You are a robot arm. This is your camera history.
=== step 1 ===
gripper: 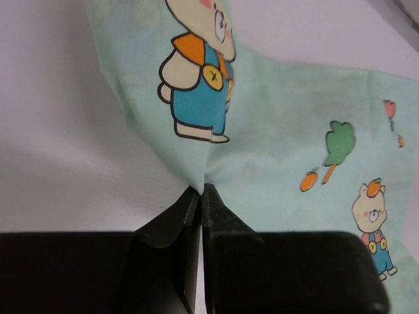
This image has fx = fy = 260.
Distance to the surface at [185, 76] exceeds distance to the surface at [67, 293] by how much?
Approximately 14.4 cm.

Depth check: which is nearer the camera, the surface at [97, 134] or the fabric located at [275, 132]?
The surface at [97, 134].

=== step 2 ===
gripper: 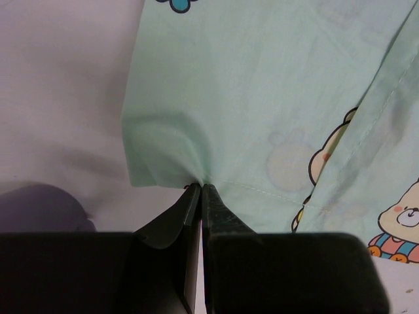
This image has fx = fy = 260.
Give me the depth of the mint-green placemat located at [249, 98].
Approximately 15.1 cm.

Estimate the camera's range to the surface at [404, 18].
Approximately 13.1 cm.

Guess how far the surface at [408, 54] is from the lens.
Approximately 13.7 cm.

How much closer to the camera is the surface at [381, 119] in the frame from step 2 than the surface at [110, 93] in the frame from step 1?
3.6 cm.

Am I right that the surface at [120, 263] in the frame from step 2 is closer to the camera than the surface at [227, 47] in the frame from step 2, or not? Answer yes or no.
Yes.

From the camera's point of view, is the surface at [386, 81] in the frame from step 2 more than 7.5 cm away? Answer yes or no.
Yes.

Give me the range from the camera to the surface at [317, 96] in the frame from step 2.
Approximately 15.0 cm.

